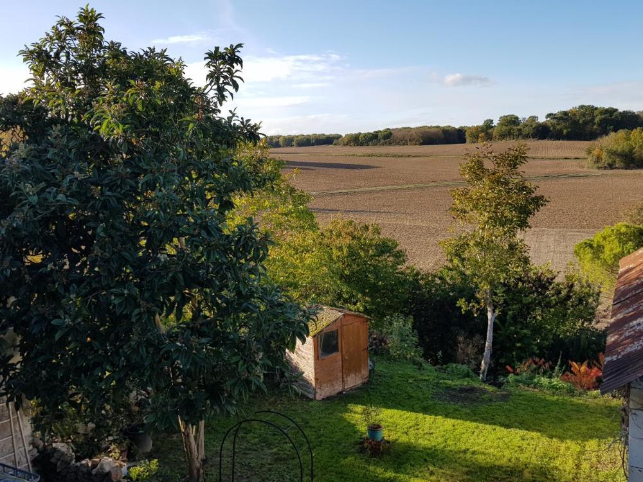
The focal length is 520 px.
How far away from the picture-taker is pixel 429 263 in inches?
1066

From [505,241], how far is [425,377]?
4.43 metres

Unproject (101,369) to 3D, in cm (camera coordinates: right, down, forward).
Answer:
(-262, 152, 615)

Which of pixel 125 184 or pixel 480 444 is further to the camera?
pixel 480 444

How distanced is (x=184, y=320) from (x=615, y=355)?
19.3 ft

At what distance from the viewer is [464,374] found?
1593 cm

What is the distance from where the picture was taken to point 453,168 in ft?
199

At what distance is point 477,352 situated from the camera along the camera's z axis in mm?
17415

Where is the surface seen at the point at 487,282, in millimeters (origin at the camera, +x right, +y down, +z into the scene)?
(4620, 1155, 14781)

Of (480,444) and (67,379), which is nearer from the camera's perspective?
(67,379)

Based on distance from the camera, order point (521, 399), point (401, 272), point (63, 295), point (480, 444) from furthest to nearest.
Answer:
point (401, 272), point (521, 399), point (480, 444), point (63, 295)

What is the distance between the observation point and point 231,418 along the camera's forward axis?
12.1 metres

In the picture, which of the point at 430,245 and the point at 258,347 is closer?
the point at 258,347

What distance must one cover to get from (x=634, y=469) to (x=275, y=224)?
10.9 metres

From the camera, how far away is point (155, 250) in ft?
22.6

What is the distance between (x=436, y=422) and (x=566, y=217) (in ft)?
101

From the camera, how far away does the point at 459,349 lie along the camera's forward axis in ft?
57.2

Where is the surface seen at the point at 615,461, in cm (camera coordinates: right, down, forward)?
(570, 428, 1041)

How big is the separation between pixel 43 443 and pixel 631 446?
9192 mm

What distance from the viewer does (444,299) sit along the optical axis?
18.0 m

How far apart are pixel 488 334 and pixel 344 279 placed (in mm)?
4664

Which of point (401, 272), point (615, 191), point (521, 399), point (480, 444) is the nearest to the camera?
point (480, 444)

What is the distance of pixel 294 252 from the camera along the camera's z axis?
15553mm
